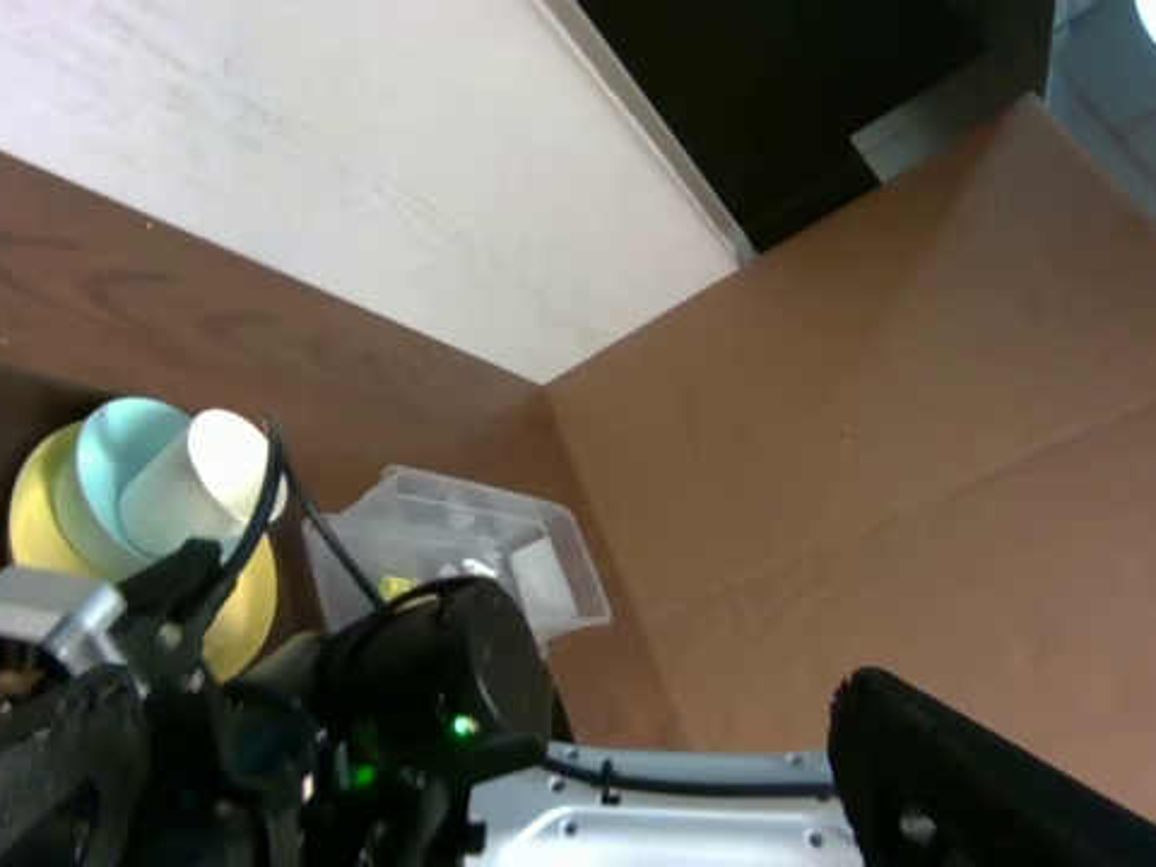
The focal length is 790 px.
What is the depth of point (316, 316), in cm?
82.0
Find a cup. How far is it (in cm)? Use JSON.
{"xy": [193, 492], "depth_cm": 45.1}
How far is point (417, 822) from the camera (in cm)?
29.1
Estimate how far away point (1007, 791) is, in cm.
6.4
